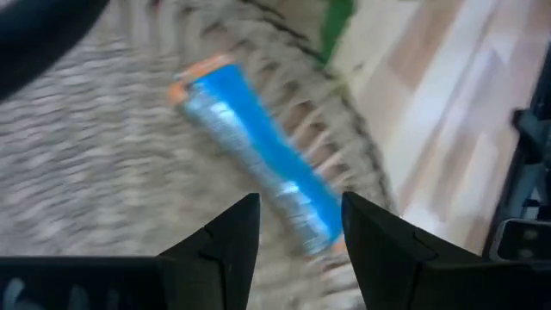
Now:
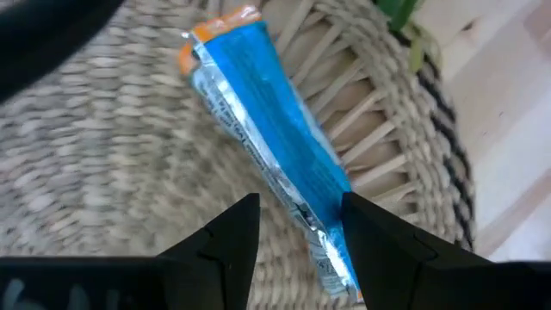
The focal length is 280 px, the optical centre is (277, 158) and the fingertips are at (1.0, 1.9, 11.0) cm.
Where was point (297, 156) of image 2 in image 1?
[276, 156]
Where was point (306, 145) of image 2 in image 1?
[279, 150]
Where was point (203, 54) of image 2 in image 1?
[198, 86]
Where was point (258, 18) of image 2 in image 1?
[233, 61]
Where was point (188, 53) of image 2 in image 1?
[180, 89]
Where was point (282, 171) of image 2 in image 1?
[268, 167]
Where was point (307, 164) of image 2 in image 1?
[283, 161]
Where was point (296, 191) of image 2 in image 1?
[280, 180]
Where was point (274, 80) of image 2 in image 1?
[251, 105]
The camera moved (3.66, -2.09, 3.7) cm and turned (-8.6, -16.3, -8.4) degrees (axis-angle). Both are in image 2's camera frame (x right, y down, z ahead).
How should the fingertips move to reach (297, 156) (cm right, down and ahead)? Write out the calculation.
In image 1: (276, 156)
Lens distortion: small
Corrected for the turn = (276, 156) rotated by (8.6, 16.3, 8.4) degrees = (362, 118)
Disparity in x = 362 - 297 = 65 px
Pixels from centre = 362 - 277 = 85 px
Depth = (focal length * move right - pixels from centre * move ahead) / disparity = (280 * 3.66 - 85 * 3.7) / 65 = (1024.8 - 314.5) / 65 = 710.3 / 65 = 10.9 cm
Right of the camera = (x - centre x) * depth / focal length = (297 - 277) * 10.9 / 280 = 0.8 cm
Down from the camera = (y - centre y) * depth / focal length = (156 - 158) * 10.9 / 280 = -0.1 cm
Offset = (right, down, depth) - fingertips = (0.8, -0.1, 10.9) - (1.0, 1.9, 11.0) = (-0.2, -2.0, -0.1) cm
Between the fingers? no
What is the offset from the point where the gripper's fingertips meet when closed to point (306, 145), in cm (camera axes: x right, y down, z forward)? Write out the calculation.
In image 1: (279, 150)
Lens distortion: small
Corrected for the turn = (279, 150) rotated by (8.6, 16.3, 8.4) degrees = (366, 112)
Disparity in x = 366 - 306 = 60 px
Pixels from centre = 366 - 277 = 89 px
Depth = (focal length * move right - pixels from centre * move ahead) / disparity = (280 * 3.66 - 89 * 3.7) / 60 = (1024.8 - 329.3) / 60 = 695.5 / 60 = 11.6 cm
Right of the camera = (x - centre x) * depth / focal length = (306 - 277) * 11.6 / 280 = 1.2 cm
Down from the camera = (y - centre y) * depth / focal length = (145 - 158) * 11.6 / 280 = -0.5 cm
Offset = (right, down, depth) - fingertips = (1.2, -0.5, 11.6) - (1.0, 1.9, 11.0) = (0.2, -2.4, 0.6) cm
Between the fingers? no
